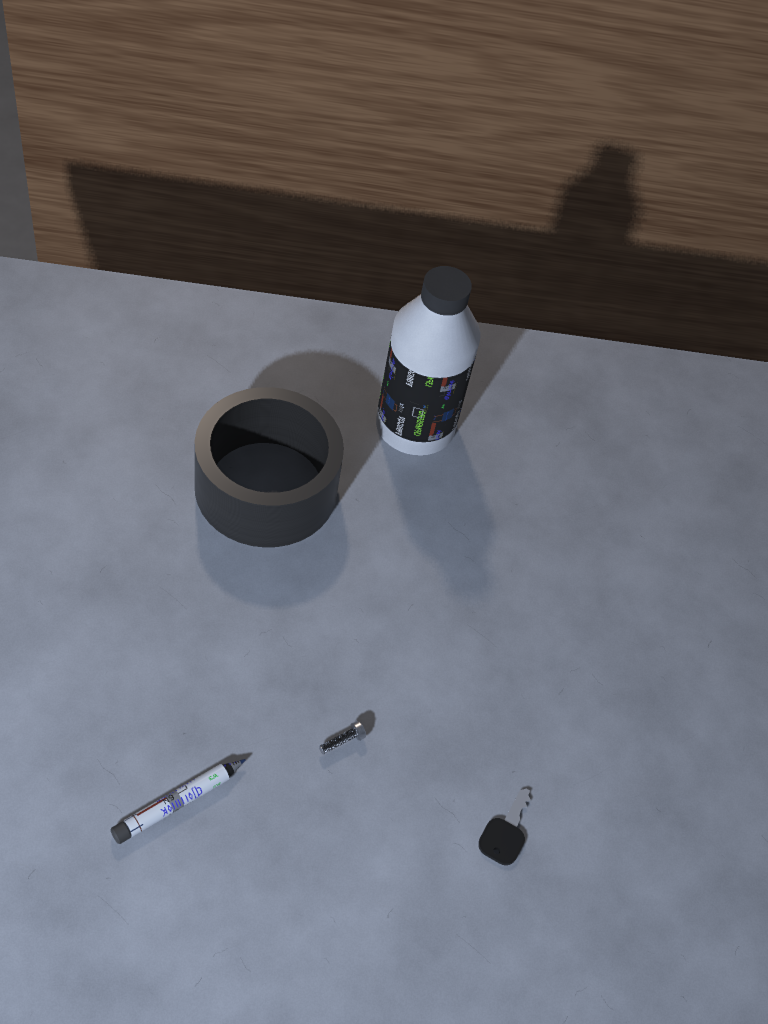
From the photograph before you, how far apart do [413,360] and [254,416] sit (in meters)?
0.117

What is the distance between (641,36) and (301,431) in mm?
528

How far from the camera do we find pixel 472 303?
1399 mm

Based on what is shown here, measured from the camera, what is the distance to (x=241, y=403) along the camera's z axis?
0.833 metres

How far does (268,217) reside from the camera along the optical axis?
51.89 inches

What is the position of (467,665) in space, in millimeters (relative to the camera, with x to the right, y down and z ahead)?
(52, 96, 797)

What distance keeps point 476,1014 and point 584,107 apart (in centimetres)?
82.8

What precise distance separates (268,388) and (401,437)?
9.9cm

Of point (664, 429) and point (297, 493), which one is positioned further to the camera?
point (664, 429)

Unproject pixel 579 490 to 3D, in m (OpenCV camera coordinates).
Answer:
(0.136, -0.015, 0.887)

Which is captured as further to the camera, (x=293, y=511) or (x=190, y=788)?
(x=293, y=511)

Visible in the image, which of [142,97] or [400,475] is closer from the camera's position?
[400,475]

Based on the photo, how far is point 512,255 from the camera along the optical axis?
133.8 centimetres

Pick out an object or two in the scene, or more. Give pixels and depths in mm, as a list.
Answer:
- pen [174, 801]: 714 mm
- bolt [344, 737]: 750 mm

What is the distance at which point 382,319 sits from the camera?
0.956 meters

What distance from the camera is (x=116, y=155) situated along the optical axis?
49.82 inches

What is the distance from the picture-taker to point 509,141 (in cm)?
121.9

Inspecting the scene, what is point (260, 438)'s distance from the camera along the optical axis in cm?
87.2
